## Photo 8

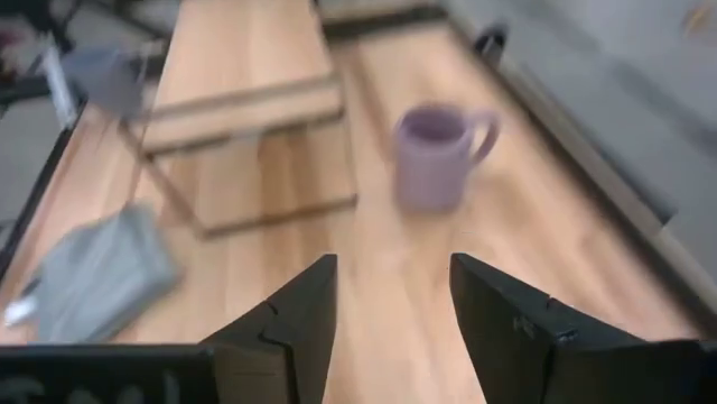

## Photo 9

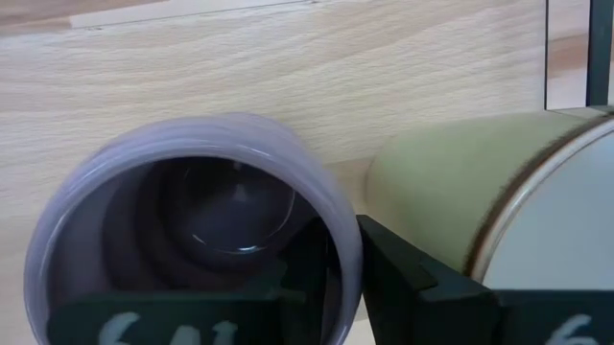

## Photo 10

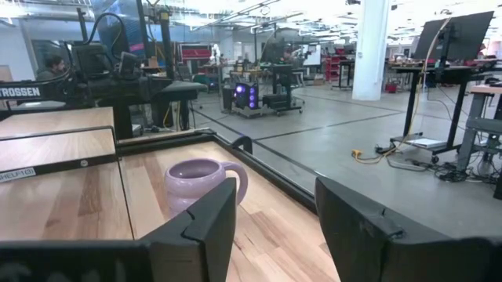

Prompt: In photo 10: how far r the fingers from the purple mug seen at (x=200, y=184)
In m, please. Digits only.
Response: 0.240

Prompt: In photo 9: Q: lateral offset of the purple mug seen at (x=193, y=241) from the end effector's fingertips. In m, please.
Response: 0.068 left

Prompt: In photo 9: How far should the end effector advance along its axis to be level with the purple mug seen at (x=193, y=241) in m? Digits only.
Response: 0.036

